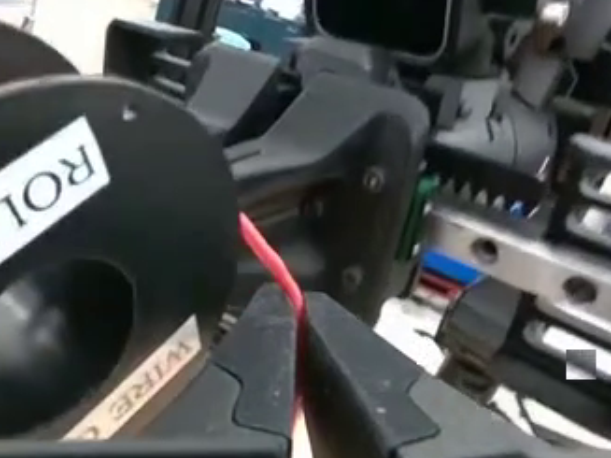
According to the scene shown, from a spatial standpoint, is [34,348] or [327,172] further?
[327,172]

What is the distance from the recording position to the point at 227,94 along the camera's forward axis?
14.8 cm

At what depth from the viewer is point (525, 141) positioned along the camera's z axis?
8.34 inches

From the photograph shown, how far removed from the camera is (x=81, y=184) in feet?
0.235

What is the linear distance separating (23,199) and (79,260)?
1.6 cm

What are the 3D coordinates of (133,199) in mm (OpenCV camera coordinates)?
(-23, -4, 78)

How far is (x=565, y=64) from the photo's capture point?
237 millimetres

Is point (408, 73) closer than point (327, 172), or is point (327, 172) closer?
point (327, 172)

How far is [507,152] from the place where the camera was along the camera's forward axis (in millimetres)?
194

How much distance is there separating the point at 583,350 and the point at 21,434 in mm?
117

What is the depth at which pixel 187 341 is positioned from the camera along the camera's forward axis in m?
0.095

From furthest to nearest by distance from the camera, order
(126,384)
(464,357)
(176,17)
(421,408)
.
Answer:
(464,357)
(176,17)
(126,384)
(421,408)

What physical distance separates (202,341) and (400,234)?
2.45 inches

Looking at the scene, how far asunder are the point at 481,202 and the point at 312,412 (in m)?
0.075

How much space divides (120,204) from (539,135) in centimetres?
18.3

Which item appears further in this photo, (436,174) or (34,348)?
(436,174)

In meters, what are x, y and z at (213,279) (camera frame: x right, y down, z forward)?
(-0.014, 0.008, 0.094)

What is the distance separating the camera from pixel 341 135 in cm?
13.1

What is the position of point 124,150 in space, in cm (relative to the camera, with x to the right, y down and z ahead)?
(-2.3, -1.0, 7.5)

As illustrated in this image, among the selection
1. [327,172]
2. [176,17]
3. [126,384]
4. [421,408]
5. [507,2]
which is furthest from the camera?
[176,17]

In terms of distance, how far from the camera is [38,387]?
0.270 ft

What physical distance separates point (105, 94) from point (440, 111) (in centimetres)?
10.6

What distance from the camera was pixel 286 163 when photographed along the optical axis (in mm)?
126
